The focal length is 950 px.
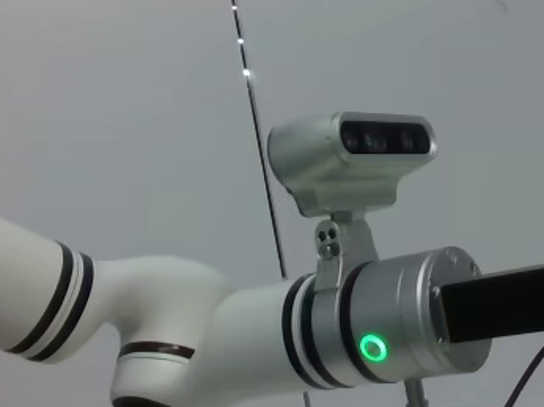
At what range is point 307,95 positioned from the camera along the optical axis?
0.830 m

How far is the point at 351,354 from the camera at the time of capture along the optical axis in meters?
0.446

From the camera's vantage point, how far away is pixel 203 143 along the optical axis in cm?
81.6

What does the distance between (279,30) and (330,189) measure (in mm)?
391

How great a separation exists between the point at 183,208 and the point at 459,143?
9.91 inches

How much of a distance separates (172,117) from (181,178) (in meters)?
0.053

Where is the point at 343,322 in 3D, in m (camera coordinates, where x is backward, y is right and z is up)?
(-0.447, 0.033, -0.056)

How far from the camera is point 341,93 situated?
83.4 centimetres

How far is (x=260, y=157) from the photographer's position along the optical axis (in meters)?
0.822

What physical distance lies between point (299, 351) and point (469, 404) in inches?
16.11

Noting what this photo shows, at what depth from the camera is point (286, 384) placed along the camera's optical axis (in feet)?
1.587

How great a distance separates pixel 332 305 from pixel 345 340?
0.058ft

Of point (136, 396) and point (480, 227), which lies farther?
point (480, 227)

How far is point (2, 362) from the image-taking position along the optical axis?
77.8cm

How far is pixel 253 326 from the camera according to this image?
0.489 m

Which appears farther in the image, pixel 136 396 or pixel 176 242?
pixel 176 242

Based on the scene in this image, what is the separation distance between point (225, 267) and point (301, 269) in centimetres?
6.4

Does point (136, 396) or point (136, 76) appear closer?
point (136, 396)

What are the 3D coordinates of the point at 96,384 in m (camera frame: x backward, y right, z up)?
(-0.788, -0.139, -0.144)

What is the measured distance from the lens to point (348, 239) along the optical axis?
0.473m

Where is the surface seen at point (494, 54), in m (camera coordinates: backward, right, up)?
(-0.853, 0.203, 0.137)
